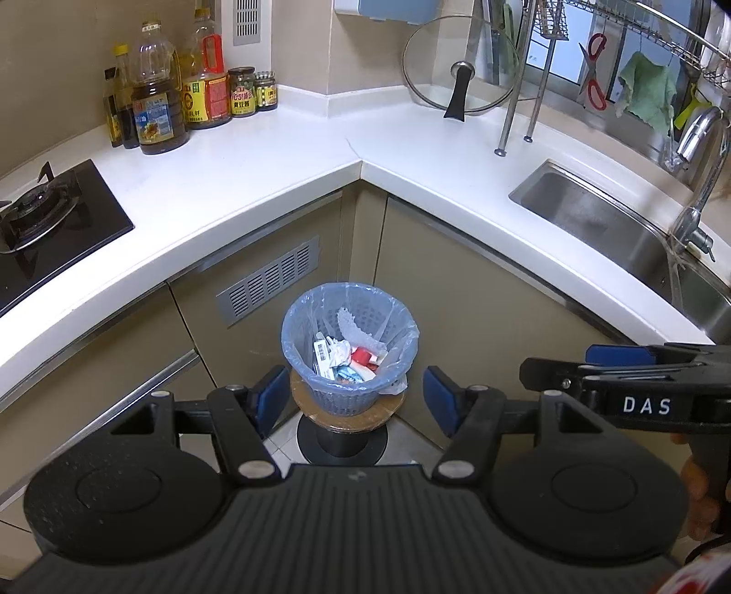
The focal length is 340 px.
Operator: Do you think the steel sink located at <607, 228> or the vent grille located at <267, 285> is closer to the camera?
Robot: Closer: the vent grille
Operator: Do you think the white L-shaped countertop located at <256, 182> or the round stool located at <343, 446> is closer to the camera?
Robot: Closer: the white L-shaped countertop
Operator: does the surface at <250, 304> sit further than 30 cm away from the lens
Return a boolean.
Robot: True
